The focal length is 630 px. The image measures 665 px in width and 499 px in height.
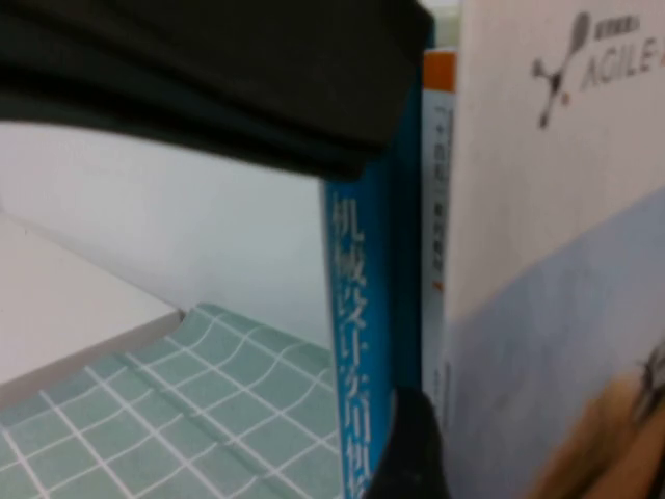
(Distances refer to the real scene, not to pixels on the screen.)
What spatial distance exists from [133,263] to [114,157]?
0.433ft

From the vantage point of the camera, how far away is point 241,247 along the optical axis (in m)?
0.57

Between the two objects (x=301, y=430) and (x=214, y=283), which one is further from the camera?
(x=214, y=283)

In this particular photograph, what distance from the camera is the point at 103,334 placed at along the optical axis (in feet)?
2.02

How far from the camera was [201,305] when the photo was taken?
64.1 centimetres

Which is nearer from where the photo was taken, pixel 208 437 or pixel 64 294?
pixel 208 437

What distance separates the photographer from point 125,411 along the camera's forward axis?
49.2 centimetres

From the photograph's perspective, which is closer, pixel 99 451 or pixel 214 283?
pixel 99 451

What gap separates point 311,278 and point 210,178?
0.456 feet

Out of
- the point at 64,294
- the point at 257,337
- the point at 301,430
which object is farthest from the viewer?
the point at 64,294

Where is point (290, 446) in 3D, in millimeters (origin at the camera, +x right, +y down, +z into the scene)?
(-23, 130, 431)

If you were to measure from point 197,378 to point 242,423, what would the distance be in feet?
0.26

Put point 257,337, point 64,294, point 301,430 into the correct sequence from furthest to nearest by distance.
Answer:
point 64,294, point 257,337, point 301,430

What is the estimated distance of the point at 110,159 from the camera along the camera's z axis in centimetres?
70.3

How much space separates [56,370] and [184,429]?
0.18 metres

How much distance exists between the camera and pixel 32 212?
954 mm

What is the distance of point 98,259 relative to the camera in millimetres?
827

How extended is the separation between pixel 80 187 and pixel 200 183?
0.918 feet

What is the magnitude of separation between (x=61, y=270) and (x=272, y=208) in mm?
390

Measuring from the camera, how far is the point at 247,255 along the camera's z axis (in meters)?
0.57

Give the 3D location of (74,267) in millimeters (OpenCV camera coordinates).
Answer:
(-313, 13, 790)

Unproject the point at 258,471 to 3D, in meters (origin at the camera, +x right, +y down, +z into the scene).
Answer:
(-0.043, 0.140, 0.412)

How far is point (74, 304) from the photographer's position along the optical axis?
2.258 feet
